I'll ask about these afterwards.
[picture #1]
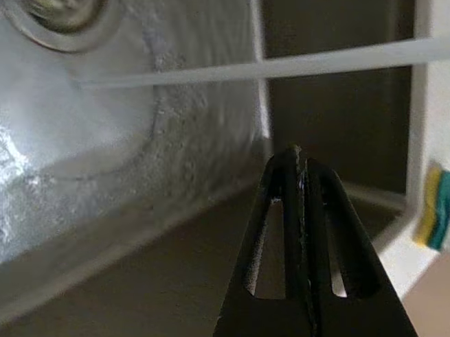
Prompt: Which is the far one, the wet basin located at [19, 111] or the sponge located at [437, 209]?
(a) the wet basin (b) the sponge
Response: b

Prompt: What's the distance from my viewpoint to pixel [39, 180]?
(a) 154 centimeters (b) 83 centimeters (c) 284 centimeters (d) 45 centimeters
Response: d

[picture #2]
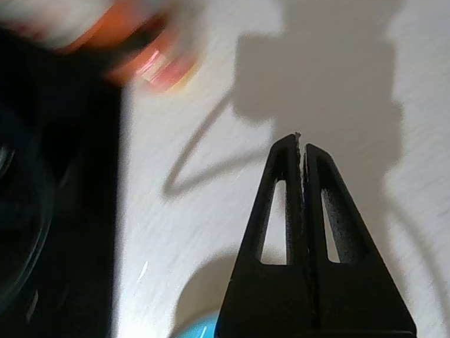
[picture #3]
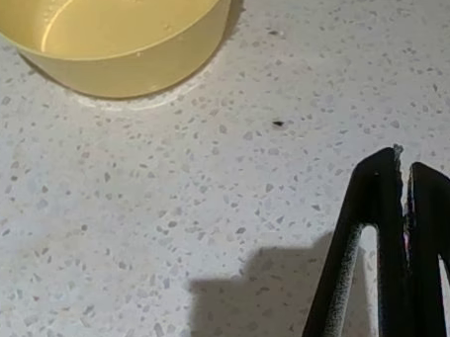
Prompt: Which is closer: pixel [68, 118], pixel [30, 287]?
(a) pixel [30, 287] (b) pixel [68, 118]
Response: a

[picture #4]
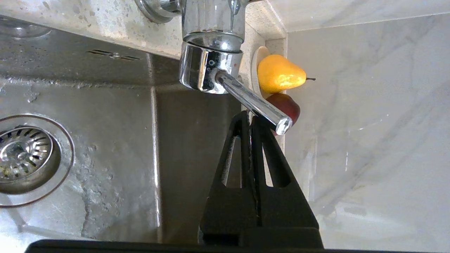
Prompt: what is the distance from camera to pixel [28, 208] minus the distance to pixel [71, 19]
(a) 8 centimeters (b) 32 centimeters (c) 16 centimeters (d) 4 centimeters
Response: c

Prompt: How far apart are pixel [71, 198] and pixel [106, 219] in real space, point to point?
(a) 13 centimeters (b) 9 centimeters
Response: b

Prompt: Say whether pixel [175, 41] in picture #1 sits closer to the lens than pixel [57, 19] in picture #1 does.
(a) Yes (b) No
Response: b

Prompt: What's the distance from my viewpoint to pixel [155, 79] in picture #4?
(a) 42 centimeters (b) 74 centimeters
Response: a

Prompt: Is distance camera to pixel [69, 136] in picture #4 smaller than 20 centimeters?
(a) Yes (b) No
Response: b

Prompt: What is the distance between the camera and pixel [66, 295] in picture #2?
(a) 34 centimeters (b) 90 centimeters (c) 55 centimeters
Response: a

